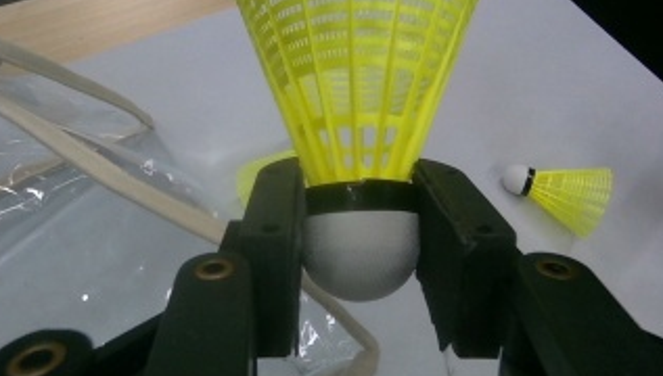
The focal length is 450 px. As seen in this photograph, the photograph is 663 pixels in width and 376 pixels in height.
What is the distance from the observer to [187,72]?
0.388m

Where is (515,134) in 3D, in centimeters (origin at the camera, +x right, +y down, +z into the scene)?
(18.5, -5.4, 46.2)

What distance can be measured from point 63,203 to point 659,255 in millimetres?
520

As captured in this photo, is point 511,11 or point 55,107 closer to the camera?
point 55,107

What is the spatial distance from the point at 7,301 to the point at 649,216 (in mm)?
553

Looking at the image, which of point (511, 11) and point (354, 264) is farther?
point (511, 11)

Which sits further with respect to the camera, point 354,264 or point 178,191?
point 178,191

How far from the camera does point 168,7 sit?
17.40 inches

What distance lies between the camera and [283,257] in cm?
7.2

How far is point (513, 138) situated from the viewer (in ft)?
1.504

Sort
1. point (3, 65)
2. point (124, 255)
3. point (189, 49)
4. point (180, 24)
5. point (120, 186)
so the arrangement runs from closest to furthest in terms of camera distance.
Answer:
point (120, 186), point (3, 65), point (124, 255), point (189, 49), point (180, 24)

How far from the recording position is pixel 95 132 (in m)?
0.338

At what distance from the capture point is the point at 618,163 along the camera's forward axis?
1.577ft

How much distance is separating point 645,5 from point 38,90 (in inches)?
35.39

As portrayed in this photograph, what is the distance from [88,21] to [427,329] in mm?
405

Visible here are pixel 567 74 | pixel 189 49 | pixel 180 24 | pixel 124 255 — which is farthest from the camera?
pixel 567 74

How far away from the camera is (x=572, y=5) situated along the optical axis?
1.925ft

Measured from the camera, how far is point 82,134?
1.078ft

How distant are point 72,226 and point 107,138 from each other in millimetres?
72

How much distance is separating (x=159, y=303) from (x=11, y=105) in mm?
193

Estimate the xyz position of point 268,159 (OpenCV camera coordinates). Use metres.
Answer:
(-0.050, -0.023, 0.359)

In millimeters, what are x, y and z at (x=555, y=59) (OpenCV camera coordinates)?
(259, -150, 529)

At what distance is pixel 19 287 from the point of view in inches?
11.25
